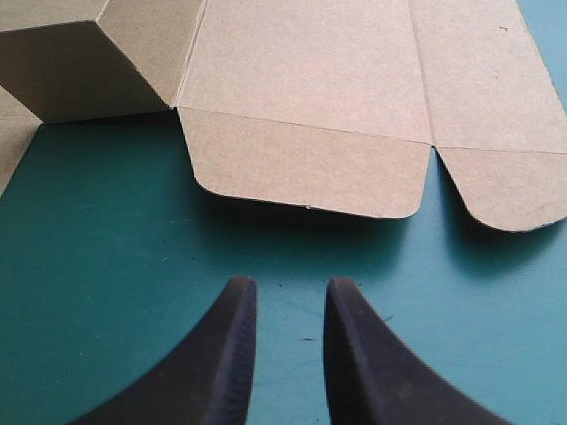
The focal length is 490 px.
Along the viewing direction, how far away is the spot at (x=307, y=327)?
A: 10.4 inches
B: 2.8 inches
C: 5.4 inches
A

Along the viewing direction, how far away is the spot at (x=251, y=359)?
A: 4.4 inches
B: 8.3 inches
A

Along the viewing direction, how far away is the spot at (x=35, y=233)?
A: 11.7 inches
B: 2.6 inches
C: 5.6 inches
A

